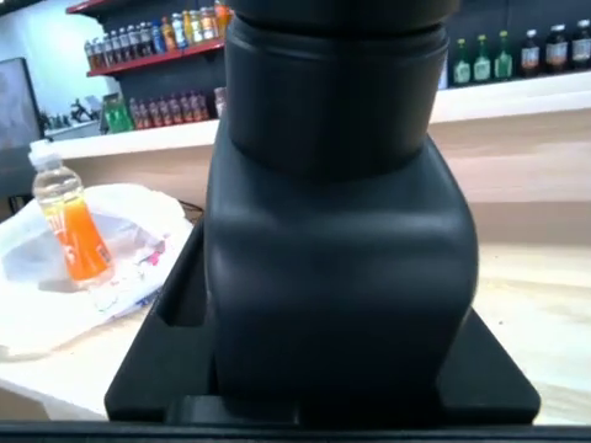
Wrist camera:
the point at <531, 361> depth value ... 0.366 m
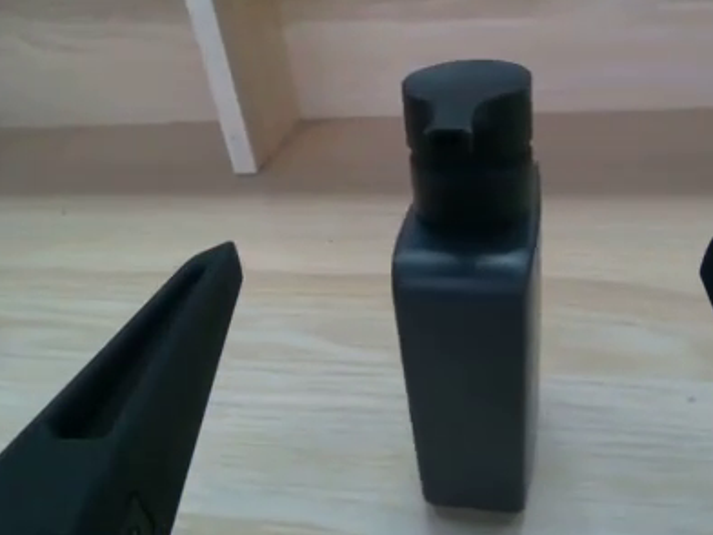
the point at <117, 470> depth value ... 0.078 m
